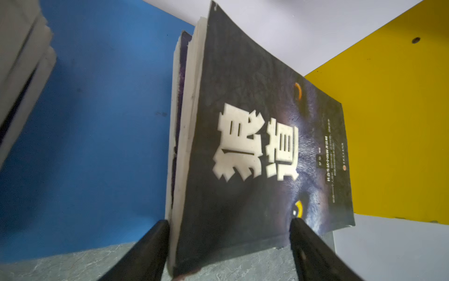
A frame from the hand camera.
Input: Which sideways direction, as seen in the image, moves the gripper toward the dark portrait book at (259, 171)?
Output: Right.
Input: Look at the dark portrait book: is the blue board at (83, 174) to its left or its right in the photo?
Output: Left.
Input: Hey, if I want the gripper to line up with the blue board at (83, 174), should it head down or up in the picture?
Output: Up.
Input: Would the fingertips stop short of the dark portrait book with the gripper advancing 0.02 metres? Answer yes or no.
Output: Yes.
